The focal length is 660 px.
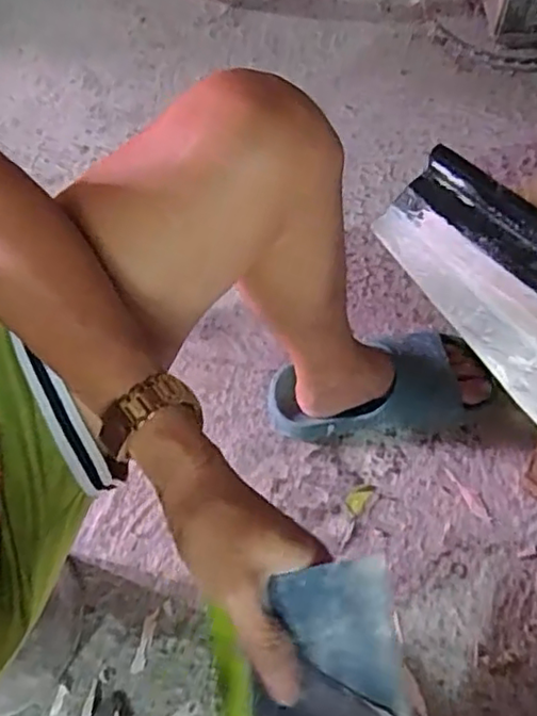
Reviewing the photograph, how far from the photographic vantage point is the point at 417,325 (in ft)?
2.747

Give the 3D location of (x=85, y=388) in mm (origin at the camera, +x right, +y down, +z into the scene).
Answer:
(-103, 13, 386)

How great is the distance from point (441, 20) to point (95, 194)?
0.845 meters

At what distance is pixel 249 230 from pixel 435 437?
456mm

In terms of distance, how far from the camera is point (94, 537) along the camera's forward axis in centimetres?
79.1

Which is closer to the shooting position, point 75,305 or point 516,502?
point 75,305

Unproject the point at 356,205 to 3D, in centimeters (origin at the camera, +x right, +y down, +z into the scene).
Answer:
(12.8, -22.7, 92.4)

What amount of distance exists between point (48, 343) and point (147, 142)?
0.446 ft

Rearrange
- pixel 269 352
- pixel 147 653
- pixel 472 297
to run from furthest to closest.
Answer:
pixel 269 352 → pixel 147 653 → pixel 472 297

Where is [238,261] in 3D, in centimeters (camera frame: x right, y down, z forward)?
(-2.0, -6.9, 44.4)

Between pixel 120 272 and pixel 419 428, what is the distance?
1.519ft

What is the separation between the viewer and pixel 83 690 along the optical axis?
73.2 centimetres

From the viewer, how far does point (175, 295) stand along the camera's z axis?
0.438 meters

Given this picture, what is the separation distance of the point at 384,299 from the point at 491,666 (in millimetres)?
417

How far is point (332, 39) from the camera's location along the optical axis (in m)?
1.055

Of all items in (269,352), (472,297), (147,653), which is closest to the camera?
(472,297)

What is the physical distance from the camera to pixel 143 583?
0.770m

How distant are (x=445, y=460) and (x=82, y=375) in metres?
0.518

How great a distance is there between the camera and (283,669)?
0.360m

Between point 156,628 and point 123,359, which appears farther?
point 156,628

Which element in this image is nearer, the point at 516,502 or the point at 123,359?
the point at 123,359

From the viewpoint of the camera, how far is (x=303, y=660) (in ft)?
1.216

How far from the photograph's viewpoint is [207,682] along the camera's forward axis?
0.726 metres
